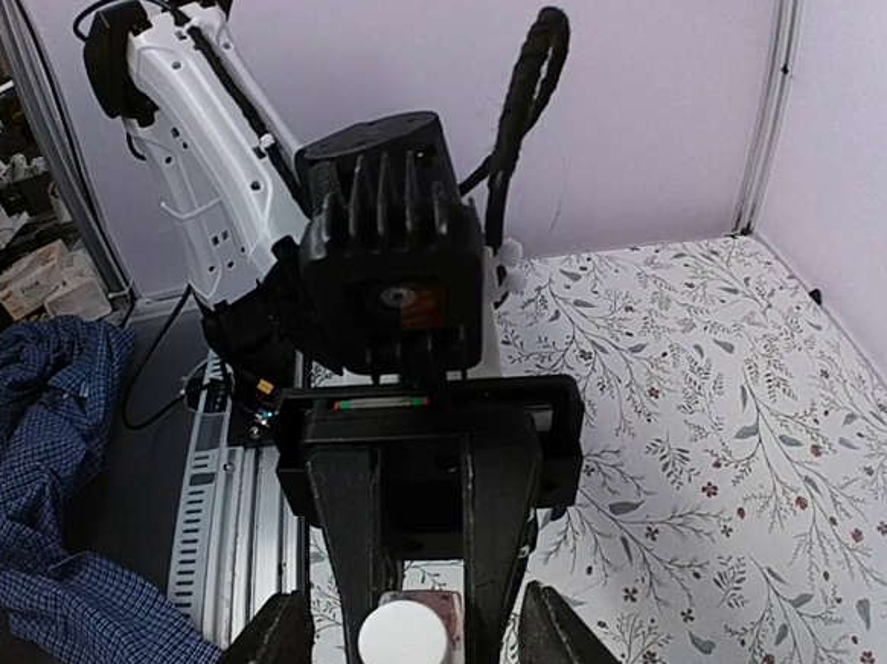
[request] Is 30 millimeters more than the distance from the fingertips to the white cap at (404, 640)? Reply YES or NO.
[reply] YES
